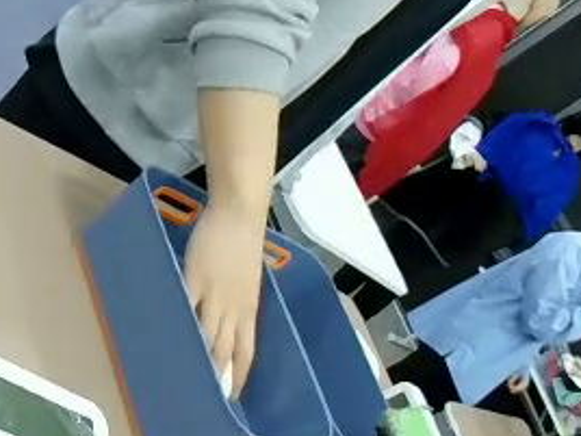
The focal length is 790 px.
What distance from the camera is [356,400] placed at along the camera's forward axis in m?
0.961

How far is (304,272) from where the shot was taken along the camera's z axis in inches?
40.09

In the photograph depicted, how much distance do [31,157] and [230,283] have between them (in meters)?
0.232

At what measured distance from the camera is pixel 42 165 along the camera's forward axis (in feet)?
2.403

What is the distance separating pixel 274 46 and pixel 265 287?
27.1 centimetres

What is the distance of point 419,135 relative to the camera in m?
2.905

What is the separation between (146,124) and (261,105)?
22.9 centimetres

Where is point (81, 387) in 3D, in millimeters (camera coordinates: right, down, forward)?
(-165, 136, 603)

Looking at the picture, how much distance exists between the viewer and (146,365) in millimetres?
640

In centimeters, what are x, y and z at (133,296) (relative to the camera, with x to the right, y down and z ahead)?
(-13.4, 6.7, 66.5)

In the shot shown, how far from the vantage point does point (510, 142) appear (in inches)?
139.12

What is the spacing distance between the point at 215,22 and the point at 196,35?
2.4 centimetres

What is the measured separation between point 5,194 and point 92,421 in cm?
24.4

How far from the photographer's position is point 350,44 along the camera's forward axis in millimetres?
876

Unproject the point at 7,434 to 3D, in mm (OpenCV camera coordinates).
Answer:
(-166, 130, 435)

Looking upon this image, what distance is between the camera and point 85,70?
0.855 m

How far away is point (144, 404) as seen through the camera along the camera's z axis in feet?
2.074
